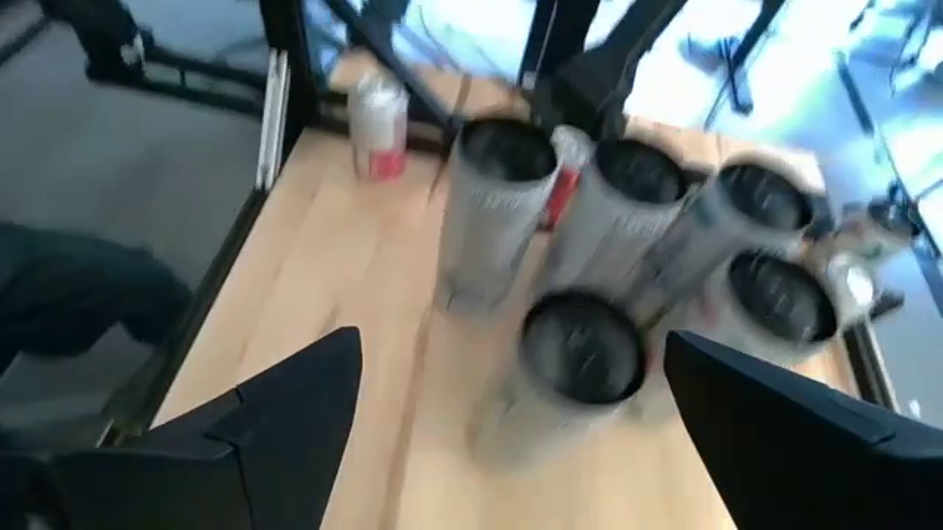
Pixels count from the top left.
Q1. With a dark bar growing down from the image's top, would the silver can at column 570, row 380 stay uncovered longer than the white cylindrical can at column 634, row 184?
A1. Yes.

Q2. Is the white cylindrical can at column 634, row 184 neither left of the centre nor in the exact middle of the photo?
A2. Yes.

